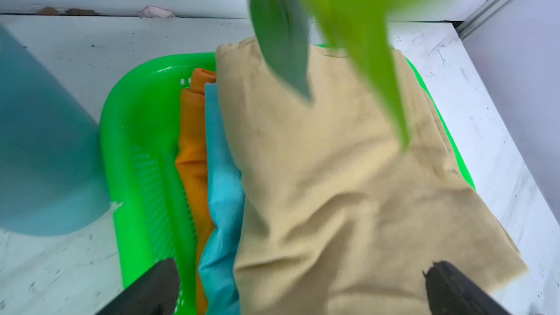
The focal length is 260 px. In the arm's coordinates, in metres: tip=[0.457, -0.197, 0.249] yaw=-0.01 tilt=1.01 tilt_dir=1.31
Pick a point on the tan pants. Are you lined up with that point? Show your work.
Tan pants: at (335, 200)
Going straight down, the gripper lands at: (256, 275)
Offset right in the image ~ 0.061 m
Offset up in the image ~ 0.053 m
Image right, in the arm's axes = (cos(yaw), sin(yaw)) = (cos(-0.01), sin(-0.01)) = (1.000, -0.010)
Image up, in the arm's axes = (-sin(yaw), cos(yaw)) = (0.010, 1.000)
Move = offset right * image right + offset up * image up = 0.061 * (1.000, -0.010) + 0.053 * (0.010, 1.000) = (0.062, 0.052) m
New position = tip + move = (0.457, -0.197) + (0.062, 0.052) = (0.519, -0.145) m
Distance to move = sqrt(0.062**2 + 0.052**2) = 0.081 m
Lined up (within 0.02 m)? 0.081 >= 0.02, so no
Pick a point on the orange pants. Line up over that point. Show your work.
Orange pants: at (192, 160)
Going straight down, the gripper lands at: (256, 275)
Offset right in the image ~ -0.062 m
Offset up in the image ~ 0.105 m
Image right, in the arm's axes = (cos(yaw), sin(yaw)) = (cos(-0.01), sin(-0.01)) = (1.000, -0.010)
Image up, in the arm's axes = (-sin(yaw), cos(yaw)) = (0.010, 1.000)
Move = offset right * image right + offset up * image up = -0.062 * (1.000, -0.010) + 0.105 * (0.010, 1.000) = (-0.061, 0.106) m
New position = tip + move = (0.457, -0.197) + (-0.061, 0.106) = (0.396, -0.091) m
Distance to move = sqrt((-0.061)**2 + 0.106**2) = 0.122 m
Lined up before moving (within 0.02 m)? 0.122 >= 0.02, so no
